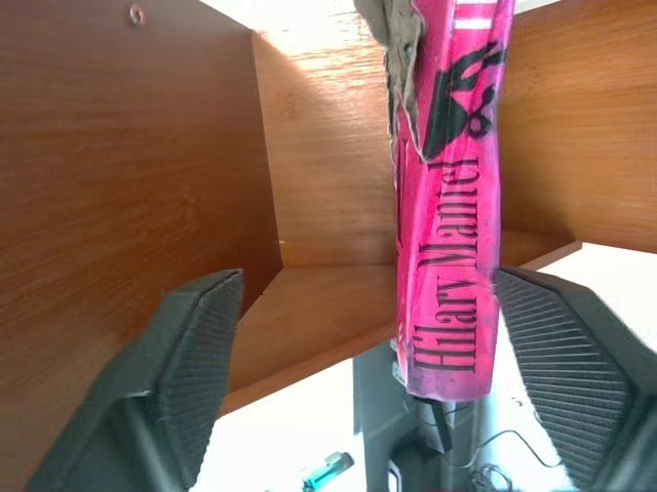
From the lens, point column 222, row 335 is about 9 cm away.
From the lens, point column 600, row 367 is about 7 cm away.
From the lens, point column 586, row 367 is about 7 cm away.
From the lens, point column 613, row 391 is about 7 cm away.
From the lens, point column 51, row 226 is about 12 cm away.
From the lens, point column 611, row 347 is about 7 cm away.
